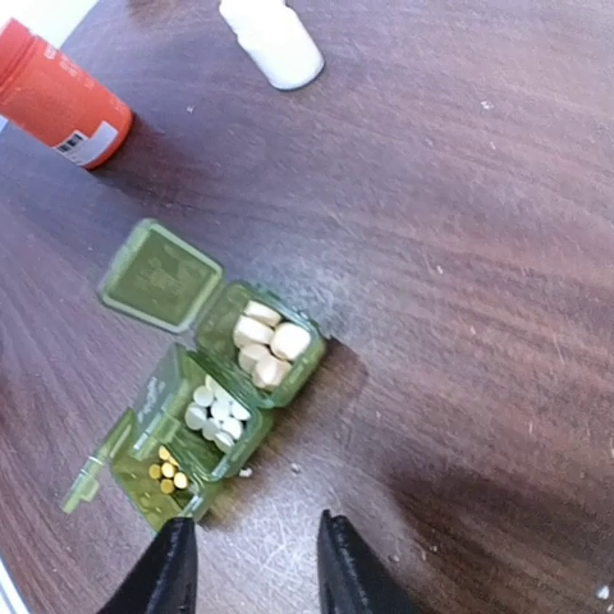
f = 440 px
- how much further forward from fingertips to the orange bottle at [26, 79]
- 167 millimetres
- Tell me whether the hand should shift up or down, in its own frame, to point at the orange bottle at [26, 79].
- up
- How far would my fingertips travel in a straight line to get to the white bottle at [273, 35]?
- 185 millimetres
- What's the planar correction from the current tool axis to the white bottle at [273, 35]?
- 8 millimetres to the right, 128 millimetres up
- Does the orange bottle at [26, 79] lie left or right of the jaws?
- left
